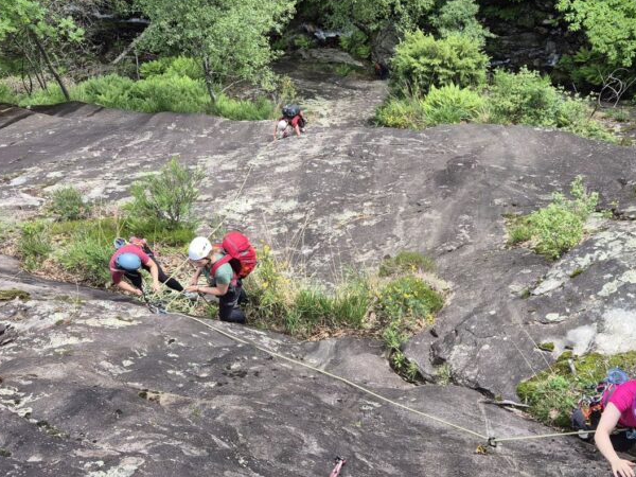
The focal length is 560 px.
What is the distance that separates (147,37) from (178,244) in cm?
773

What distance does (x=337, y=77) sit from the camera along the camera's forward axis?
2175 centimetres

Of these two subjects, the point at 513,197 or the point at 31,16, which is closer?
the point at 513,197

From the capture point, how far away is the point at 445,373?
5.61 metres

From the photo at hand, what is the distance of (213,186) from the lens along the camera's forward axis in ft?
34.6

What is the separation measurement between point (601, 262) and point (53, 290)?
602cm

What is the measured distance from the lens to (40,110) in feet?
48.3

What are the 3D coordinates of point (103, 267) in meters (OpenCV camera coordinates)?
(-2.82, 0.39, 7.92)

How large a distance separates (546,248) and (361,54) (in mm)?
18049

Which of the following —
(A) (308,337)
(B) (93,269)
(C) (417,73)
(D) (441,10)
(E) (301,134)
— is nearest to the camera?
(A) (308,337)

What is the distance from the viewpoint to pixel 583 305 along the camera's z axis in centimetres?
548

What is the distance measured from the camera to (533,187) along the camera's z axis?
28.9ft

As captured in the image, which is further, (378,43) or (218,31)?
(378,43)

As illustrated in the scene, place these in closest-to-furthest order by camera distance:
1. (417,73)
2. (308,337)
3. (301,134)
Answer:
1. (308,337)
2. (301,134)
3. (417,73)

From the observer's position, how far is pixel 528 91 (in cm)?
1322

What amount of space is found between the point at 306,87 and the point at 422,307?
15.8 m

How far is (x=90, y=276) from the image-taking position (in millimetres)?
7943

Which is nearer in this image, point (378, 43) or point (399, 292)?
point (399, 292)

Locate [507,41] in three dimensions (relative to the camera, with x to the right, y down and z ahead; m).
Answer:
(7.36, -7.63, 20.75)

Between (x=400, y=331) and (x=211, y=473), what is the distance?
3.57 metres

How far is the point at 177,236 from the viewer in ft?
29.4

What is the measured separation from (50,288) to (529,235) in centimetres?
582

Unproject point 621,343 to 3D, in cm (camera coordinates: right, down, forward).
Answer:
(288, 100, 493)
